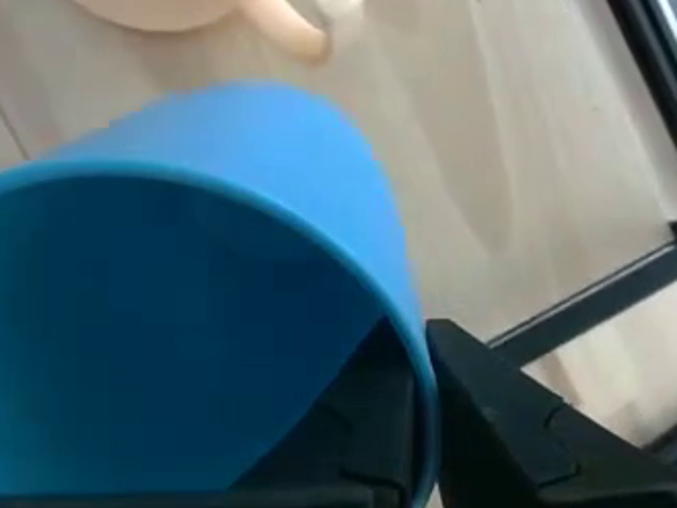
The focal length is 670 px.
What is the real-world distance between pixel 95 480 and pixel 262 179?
0.221 feet

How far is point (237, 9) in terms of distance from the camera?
0.236 meters

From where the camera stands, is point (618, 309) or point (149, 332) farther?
point (618, 309)

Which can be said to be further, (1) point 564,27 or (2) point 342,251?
(1) point 564,27

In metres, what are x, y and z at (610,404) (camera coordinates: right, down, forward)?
(0.172, 0.095, 0.419)

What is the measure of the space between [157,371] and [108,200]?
3.6 cm

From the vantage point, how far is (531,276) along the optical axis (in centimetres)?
25.7

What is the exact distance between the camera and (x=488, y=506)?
0.075 meters

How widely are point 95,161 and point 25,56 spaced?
334 millimetres

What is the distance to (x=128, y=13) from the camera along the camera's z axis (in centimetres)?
20.5

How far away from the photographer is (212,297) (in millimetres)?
156

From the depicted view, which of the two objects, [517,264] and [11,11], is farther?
[11,11]

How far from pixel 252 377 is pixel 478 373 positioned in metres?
0.072

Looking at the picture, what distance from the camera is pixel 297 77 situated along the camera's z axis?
0.789ft

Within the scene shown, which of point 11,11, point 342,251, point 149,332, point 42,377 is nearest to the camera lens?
point 342,251

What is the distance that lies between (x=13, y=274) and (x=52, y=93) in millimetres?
283

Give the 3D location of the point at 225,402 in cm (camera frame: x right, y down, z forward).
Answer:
(-2.3, 3.0, 14.1)

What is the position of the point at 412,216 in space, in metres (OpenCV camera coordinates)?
(0.028, -0.014, 0.248)

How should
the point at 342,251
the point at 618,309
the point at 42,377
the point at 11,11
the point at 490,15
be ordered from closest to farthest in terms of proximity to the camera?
1. the point at 342,251
2. the point at 42,377
3. the point at 618,309
4. the point at 490,15
5. the point at 11,11

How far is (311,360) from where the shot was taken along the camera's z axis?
0.146 metres

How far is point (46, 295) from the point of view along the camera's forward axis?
0.126 meters

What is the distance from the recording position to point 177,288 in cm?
15.3

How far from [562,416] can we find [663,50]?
0.423m
